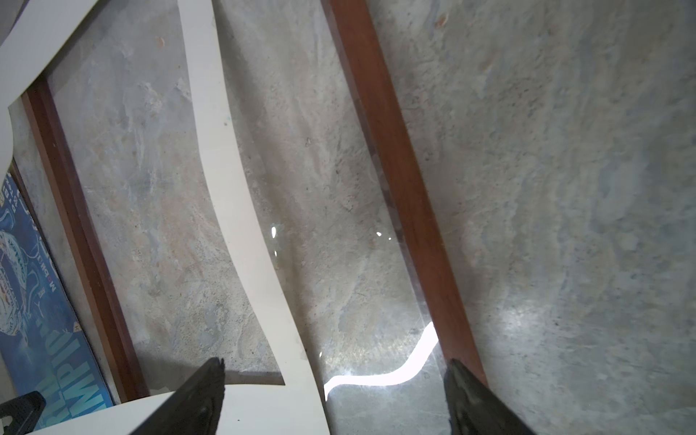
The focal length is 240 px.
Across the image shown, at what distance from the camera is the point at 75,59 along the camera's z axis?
231mm

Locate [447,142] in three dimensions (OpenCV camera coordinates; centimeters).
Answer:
(5.5, -4.2, 12.0)

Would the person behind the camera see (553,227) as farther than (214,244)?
No

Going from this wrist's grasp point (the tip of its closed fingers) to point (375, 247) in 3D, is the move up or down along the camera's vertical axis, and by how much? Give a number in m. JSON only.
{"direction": "up", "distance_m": 0.042}

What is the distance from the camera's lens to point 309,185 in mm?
152

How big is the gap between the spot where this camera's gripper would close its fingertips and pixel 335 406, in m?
0.093

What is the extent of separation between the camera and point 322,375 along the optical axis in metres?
0.167

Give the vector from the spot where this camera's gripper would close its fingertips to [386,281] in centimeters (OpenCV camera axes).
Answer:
(3.0, -2.4, 4.6)

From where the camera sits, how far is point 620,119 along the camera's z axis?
96 millimetres

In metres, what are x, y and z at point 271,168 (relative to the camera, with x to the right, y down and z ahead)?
(-0.043, -0.040, 0.162)

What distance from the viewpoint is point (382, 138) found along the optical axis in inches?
4.94

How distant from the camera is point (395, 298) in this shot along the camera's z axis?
0.140m

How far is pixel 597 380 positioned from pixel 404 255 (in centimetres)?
9.7

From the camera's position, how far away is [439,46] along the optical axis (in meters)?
0.116

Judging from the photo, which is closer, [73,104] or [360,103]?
[360,103]

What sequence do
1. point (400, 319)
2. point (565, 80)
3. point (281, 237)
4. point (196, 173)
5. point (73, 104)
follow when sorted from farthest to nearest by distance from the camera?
point (73, 104), point (196, 173), point (281, 237), point (400, 319), point (565, 80)

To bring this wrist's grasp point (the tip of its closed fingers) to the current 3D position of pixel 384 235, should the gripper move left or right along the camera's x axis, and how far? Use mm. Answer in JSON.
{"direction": "right", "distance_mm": 28}

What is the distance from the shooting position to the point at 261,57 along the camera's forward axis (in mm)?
154

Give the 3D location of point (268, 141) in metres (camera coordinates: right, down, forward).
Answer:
(-0.044, -0.056, 0.160)

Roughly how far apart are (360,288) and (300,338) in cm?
5.9

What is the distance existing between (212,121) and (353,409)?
0.689 feet

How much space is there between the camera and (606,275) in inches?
4.06

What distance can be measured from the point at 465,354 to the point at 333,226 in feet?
0.316

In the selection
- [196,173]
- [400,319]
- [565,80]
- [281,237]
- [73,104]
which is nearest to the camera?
[565,80]

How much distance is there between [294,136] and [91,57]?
0.746 ft

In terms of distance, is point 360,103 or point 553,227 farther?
point 360,103

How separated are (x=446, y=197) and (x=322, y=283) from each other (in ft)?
0.286
